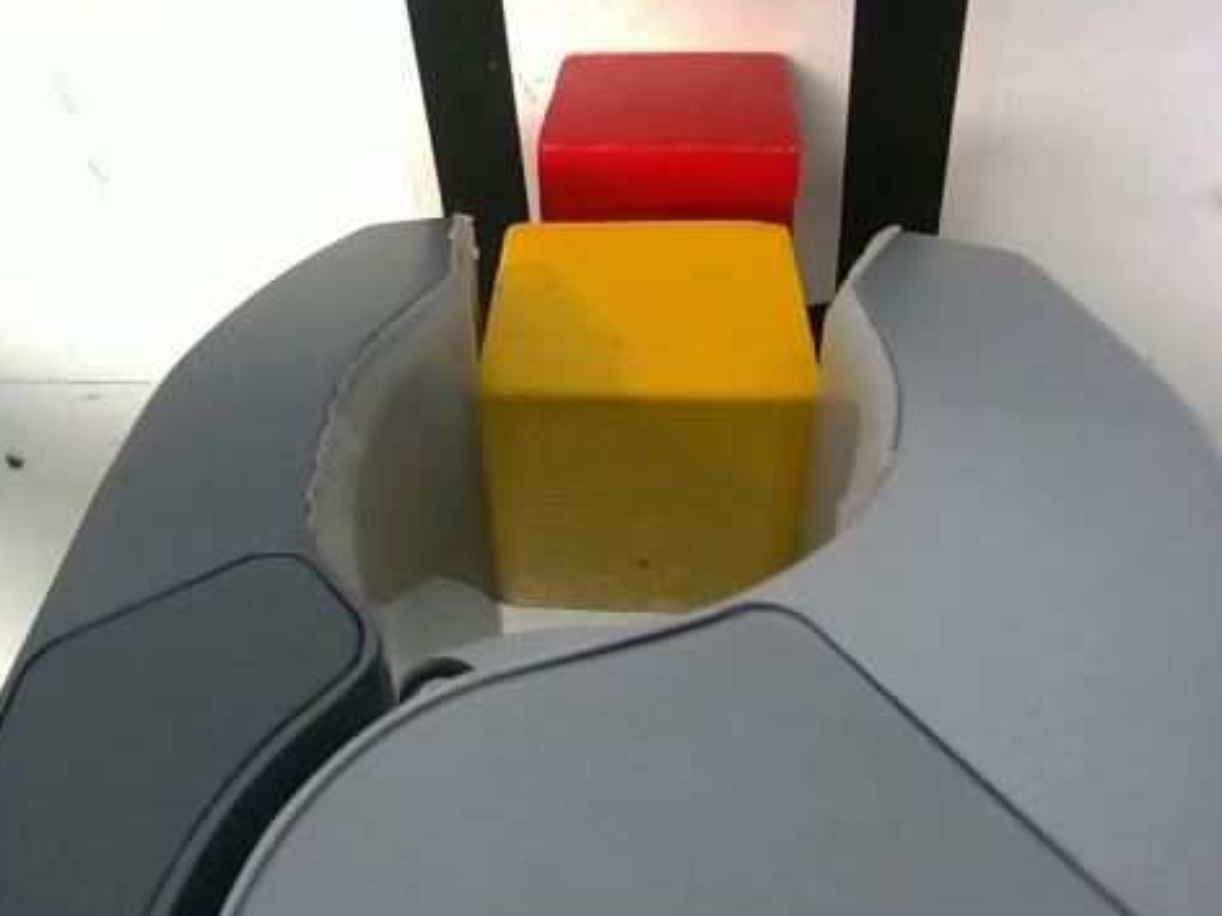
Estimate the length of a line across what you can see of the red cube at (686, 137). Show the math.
Actual span ≈ 3.9 cm
Edge pixels: (541, 132), (798, 141)
Span in pixels = √((798 − 541)² + (141 − 132)²) = 257 px
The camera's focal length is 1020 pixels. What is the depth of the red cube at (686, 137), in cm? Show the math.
Depth = focal length × actual span ÷ span in pixels = 1020 × 3.9 ÷ 257 = 15.5 cm
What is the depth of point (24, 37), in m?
0.207
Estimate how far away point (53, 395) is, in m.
0.268
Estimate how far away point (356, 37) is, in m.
0.194
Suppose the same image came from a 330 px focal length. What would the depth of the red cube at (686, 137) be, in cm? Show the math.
Depth = focal length × actual span ÷ span in pixels = 330 × 3.9 ÷ 257 = 5.0 cm
